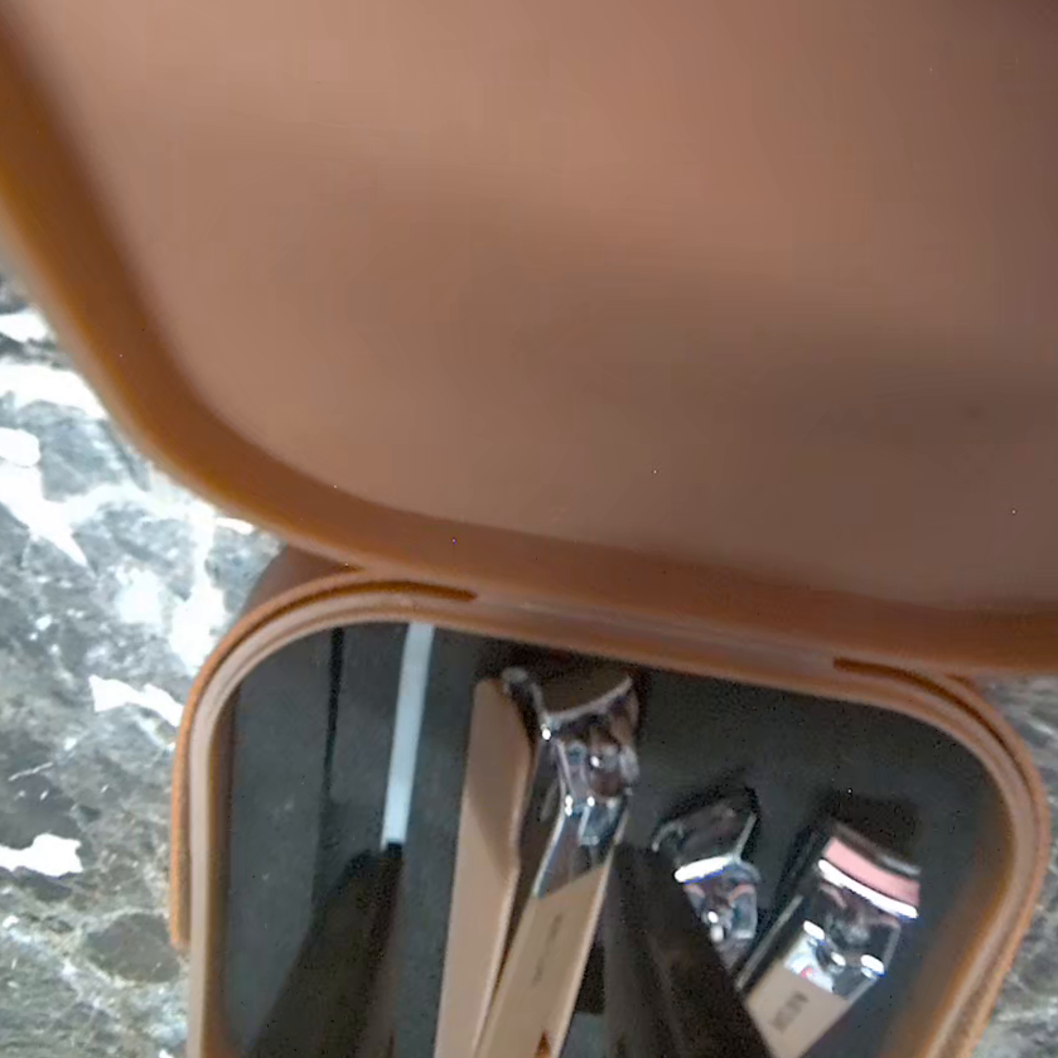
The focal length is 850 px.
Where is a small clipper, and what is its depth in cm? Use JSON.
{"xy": [850, 911], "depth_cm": 10.8}
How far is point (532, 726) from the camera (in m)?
0.10
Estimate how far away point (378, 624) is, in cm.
10.3
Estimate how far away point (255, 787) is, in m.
0.11
